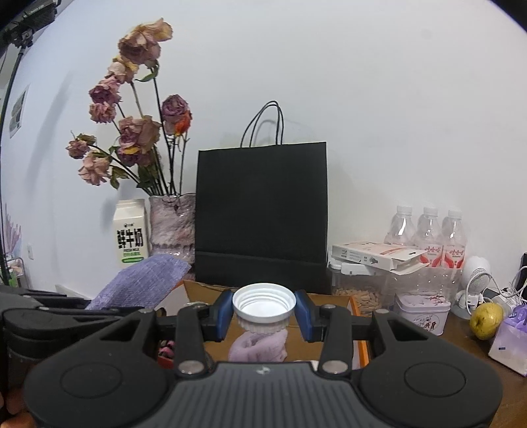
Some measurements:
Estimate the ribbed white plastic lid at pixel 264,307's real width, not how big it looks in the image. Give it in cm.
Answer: Roughly 3.1 centimeters.
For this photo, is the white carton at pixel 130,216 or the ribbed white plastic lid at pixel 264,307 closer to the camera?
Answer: Going with the ribbed white plastic lid.
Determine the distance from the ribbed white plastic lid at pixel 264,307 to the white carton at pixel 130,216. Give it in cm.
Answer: I get 45.1 centimeters.
